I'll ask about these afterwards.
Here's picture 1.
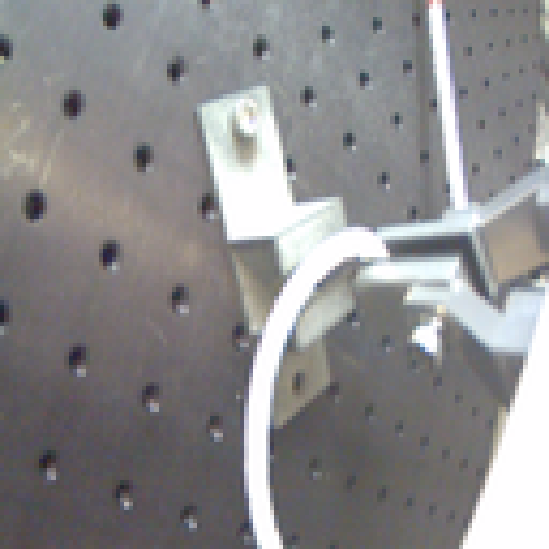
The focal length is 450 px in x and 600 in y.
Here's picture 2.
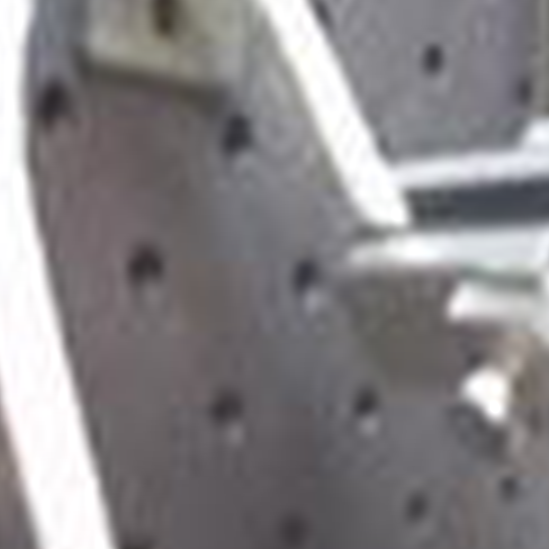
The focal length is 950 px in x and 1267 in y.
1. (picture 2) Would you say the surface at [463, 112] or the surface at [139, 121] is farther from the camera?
It would be the surface at [463, 112].
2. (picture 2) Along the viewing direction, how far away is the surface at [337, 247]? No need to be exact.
Around 167 mm.
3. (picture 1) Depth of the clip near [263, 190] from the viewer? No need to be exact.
That's 147 mm.
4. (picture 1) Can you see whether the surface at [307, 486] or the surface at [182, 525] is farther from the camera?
The surface at [307, 486] lies farther out.
